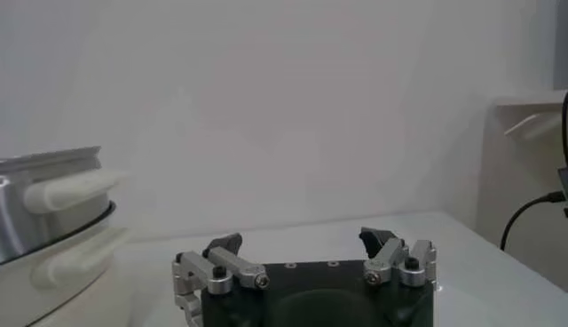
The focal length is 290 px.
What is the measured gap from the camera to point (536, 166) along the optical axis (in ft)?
1.764

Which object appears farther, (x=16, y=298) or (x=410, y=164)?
(x=410, y=164)

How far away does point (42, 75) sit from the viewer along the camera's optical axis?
1.901ft

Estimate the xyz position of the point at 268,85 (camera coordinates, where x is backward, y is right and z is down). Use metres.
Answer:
(-0.570, -0.035, -0.162)

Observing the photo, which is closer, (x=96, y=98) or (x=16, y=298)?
(x=16, y=298)

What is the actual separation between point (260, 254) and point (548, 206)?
0.532 meters

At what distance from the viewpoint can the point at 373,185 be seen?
608 mm

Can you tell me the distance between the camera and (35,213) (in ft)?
0.762

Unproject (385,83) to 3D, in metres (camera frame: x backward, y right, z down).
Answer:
(-0.562, 0.191, -0.163)

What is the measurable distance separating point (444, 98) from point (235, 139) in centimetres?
41.8

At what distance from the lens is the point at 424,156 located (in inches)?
23.22

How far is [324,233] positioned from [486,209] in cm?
34.5

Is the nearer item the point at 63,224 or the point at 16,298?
the point at 16,298

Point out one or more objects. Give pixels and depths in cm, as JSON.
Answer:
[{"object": "steamer", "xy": [53, 214], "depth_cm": 24.7}]

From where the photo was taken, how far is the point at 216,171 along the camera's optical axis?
2.015 feet

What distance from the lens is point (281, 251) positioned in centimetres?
51.5

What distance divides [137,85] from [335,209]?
1.564 feet

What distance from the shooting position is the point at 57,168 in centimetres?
25.8
